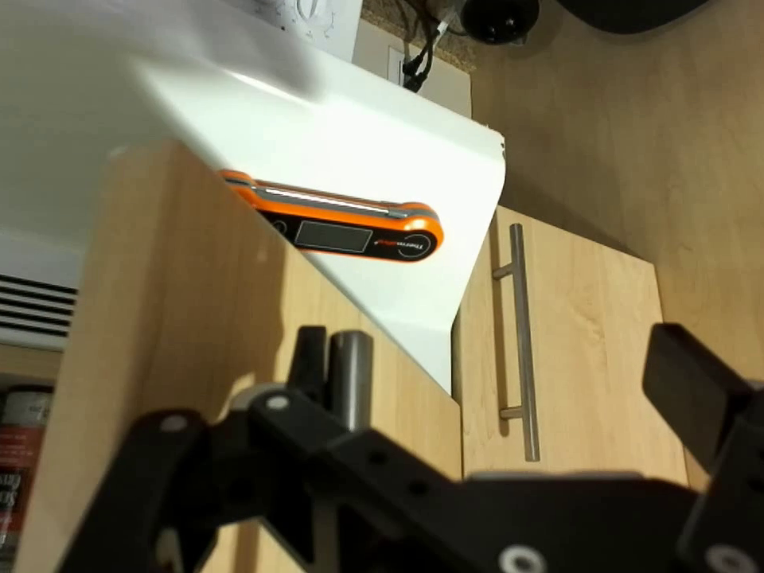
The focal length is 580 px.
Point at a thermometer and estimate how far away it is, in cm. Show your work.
Pixel: (346, 224)
Endpoints: (324, 251), (334, 194)
Apparent size = sqrt((334 - 324)^2 + (251 - 194)^2) = 58 px
Actual size ≈ 3.8 cm
Distance = focal length * actual size / apparent size = 580 * 3.8 / 58 = 38.0 cm
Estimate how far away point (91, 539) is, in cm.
8.1
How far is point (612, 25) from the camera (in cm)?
73.0
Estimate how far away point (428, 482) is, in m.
0.09
